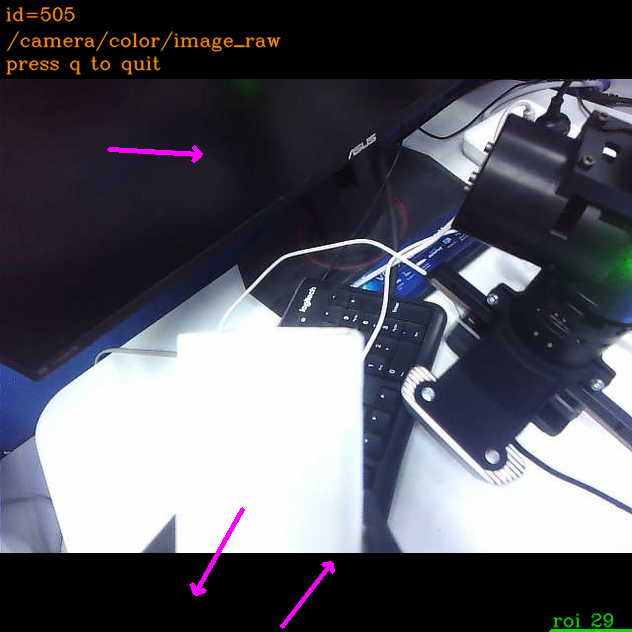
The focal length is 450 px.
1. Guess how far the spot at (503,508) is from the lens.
Roughly 12.9 inches
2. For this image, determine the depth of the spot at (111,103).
Roughly 9.5 inches
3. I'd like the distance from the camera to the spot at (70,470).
Roughly 16.9 inches
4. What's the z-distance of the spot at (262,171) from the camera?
Roughly 12.9 inches
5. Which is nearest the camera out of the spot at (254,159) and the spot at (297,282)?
The spot at (254,159)
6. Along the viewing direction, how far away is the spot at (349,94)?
Roughly 12.9 inches
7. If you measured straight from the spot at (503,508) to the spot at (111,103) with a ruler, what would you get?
Roughly 14.3 inches
